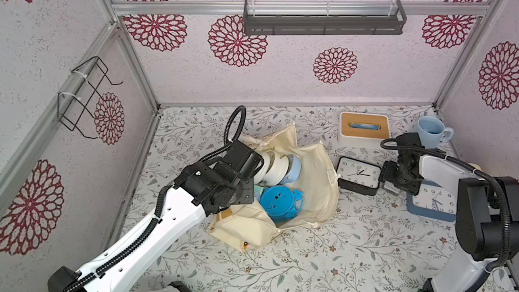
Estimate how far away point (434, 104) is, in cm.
126.6
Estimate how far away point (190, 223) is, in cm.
48.2
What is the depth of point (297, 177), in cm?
95.3
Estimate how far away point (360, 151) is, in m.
1.09
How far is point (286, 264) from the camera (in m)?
0.84
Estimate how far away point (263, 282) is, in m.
0.81
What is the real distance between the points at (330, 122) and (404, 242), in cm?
50.2
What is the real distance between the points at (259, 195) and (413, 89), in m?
0.78
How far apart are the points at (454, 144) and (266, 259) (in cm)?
84.5
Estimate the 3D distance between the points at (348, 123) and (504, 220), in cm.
68.2
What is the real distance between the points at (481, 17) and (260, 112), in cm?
82.3
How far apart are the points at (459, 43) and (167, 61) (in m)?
1.06
